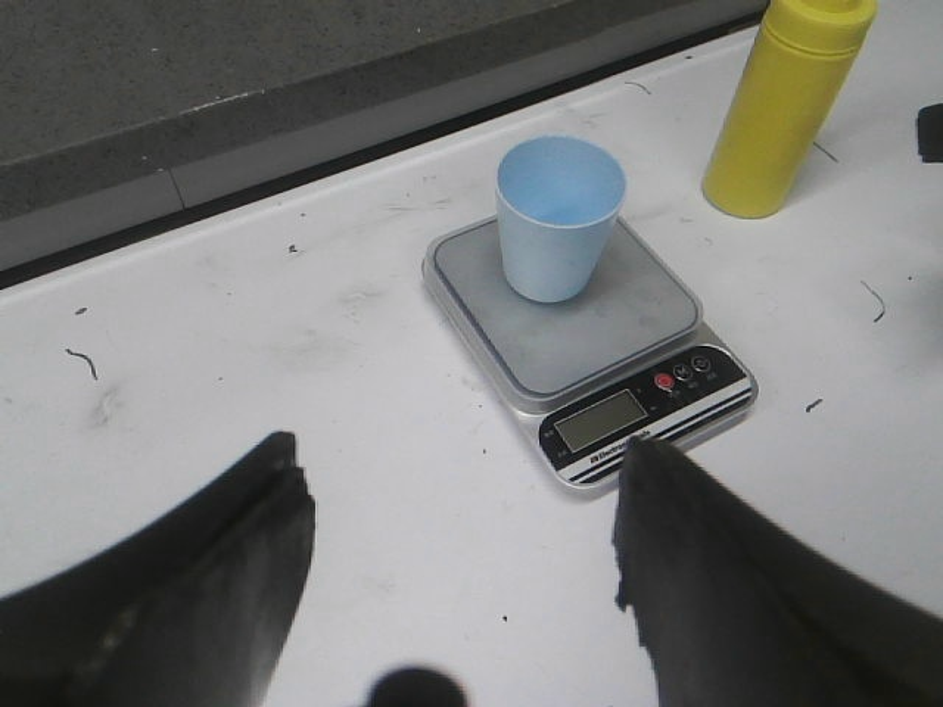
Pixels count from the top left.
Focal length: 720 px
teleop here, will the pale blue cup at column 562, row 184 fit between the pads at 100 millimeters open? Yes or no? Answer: yes
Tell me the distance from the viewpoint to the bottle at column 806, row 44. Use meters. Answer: roughly 0.446 meters
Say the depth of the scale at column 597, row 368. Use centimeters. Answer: roughly 43.4 centimeters
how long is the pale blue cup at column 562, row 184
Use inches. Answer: roughly 3.9 inches
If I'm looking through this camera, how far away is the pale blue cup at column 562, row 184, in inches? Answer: roughly 17.3 inches
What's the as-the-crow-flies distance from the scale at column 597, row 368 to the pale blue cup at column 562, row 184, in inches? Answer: roughly 4.5 inches
